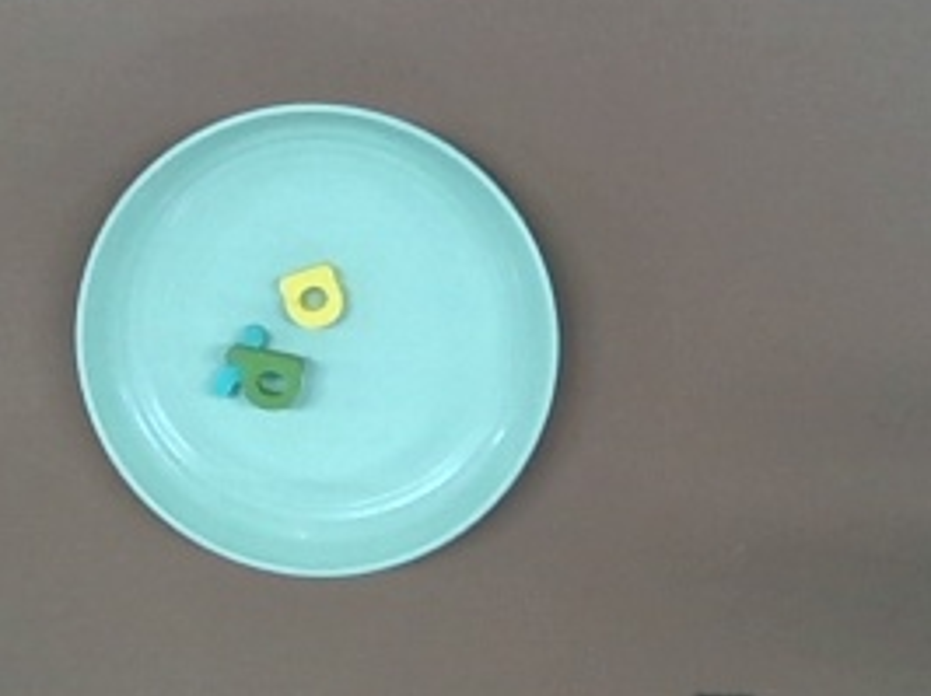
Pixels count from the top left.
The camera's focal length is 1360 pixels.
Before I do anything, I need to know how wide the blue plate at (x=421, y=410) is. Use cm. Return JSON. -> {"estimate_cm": 19.9}
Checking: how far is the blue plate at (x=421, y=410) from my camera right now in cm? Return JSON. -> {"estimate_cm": 57.8}
